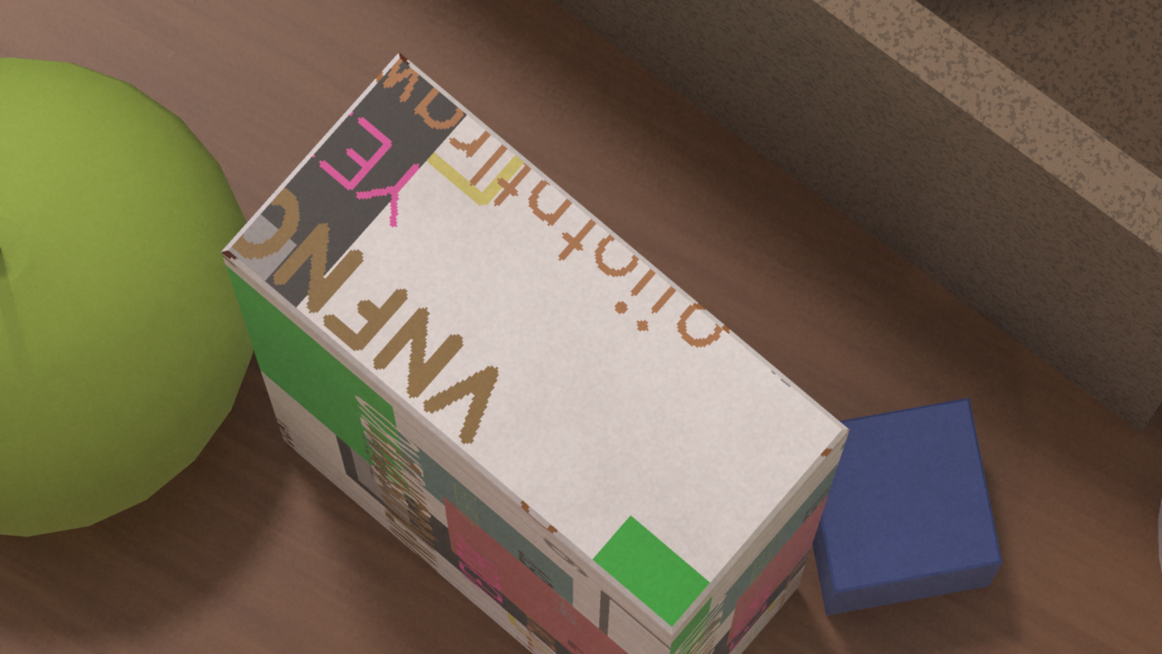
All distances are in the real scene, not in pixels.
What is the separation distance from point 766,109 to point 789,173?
0.109ft

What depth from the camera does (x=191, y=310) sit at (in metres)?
0.836

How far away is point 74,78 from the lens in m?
0.848

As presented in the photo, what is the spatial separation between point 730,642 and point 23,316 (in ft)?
0.433

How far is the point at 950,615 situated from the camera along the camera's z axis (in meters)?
0.890

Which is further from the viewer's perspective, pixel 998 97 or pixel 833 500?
pixel 833 500

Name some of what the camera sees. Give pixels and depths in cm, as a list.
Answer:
- block (906, 510): 86.4 cm

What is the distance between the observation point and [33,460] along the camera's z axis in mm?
832

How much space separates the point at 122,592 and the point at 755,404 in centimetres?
19.9

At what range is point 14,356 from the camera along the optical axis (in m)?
0.823

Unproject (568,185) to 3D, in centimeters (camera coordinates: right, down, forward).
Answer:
(-0.2, -2.6, 90.5)

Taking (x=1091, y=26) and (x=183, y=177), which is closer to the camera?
(x=183, y=177)

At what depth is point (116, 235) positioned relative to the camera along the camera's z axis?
2.719 ft

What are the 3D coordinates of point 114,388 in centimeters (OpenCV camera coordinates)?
(-7.8, 1.0, 83.0)

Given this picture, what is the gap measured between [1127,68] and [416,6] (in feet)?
0.430

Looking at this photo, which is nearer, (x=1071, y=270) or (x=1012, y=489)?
(x=1071, y=270)

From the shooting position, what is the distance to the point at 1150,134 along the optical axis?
904 mm

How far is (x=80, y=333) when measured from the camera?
825mm
